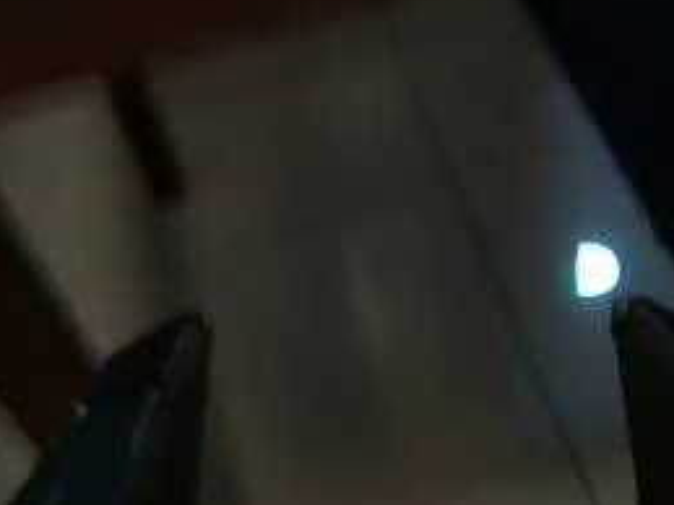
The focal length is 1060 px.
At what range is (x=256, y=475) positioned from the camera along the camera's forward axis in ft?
2.933

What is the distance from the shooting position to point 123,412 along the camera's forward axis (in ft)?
0.291

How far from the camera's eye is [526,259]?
3.190ft

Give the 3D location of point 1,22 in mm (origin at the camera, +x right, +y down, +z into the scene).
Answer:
(-101, -69, 314)

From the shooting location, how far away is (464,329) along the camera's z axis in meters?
0.941

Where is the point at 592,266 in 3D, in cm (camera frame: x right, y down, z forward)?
(22.7, 1.2, 95.1)

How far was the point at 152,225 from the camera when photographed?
1.102m

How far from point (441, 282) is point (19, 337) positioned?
59.7cm

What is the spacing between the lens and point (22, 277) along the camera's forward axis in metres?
0.410

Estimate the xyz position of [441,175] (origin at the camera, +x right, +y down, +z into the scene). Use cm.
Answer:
(10.3, -7.7, 105.8)

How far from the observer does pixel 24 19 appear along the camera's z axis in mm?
315

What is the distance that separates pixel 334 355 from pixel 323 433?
7.7 cm

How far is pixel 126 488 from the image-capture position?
3.19 inches

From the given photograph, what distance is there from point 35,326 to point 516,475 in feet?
1.714

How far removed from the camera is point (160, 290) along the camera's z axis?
1042 millimetres

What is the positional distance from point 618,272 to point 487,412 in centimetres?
17.9
